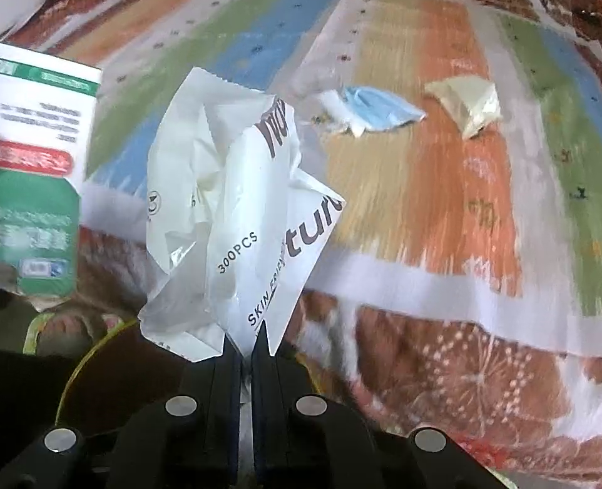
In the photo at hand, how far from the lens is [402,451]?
69 mm

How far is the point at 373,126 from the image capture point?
0.416 m

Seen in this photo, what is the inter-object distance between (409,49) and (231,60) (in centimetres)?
29.1

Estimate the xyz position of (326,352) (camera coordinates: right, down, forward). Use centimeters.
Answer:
(2.3, 9.3, 32.2)

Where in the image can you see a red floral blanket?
[465, 381]

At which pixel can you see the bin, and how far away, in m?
(96, 362), 0.319 m

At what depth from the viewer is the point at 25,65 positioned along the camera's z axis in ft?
0.359

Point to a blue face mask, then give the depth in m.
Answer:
[378, 106], 0.424 m

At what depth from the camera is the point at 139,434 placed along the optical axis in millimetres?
65

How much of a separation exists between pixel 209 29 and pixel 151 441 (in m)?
0.726

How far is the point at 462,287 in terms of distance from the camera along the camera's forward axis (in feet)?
0.970

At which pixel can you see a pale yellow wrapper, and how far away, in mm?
(469, 100), 396 mm

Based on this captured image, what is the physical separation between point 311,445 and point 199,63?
58.6 cm

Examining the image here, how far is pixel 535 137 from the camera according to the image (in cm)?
43.2

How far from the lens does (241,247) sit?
11.1 cm

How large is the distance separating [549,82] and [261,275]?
68.4 centimetres

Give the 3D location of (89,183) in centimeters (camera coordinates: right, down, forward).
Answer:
(-22.6, -6.7, 36.7)

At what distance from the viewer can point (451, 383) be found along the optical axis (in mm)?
289

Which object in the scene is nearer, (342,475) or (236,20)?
(342,475)

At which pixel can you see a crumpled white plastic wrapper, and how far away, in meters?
(240, 200), 0.112 meters

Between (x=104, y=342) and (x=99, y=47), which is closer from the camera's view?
(x=104, y=342)

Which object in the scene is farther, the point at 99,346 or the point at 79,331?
the point at 79,331
